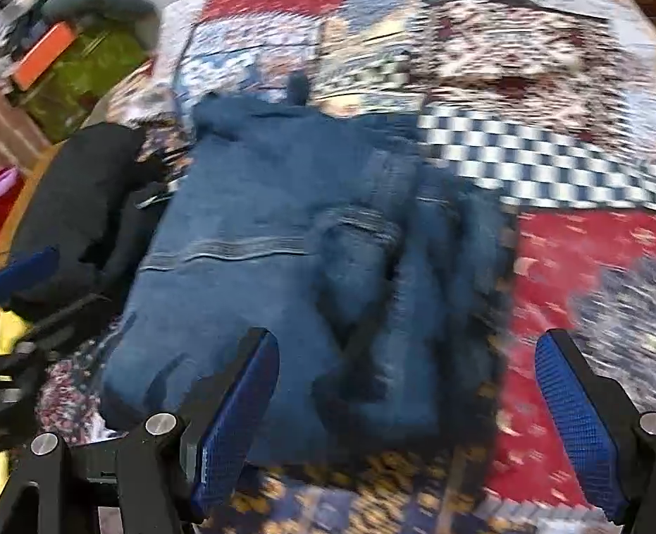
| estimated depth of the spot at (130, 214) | 16.1 inches |
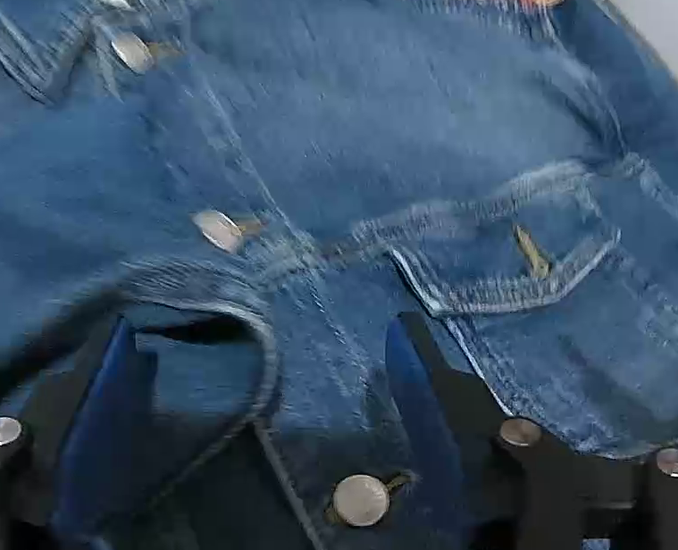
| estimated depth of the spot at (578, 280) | 9.1 inches |
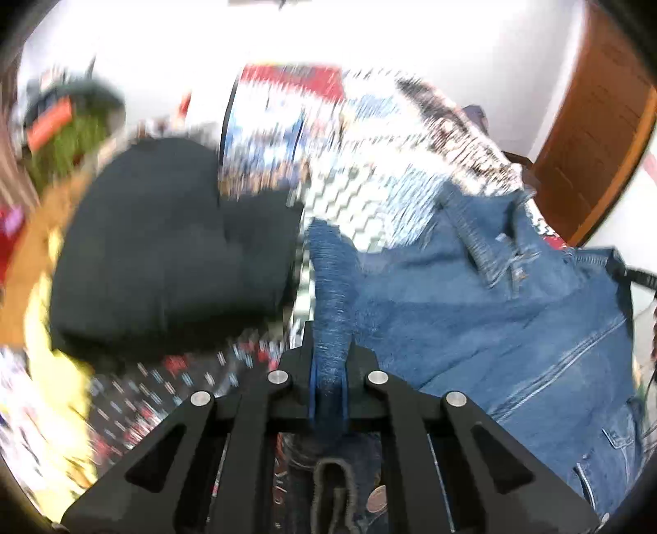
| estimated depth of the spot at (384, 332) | 6.5 inches |
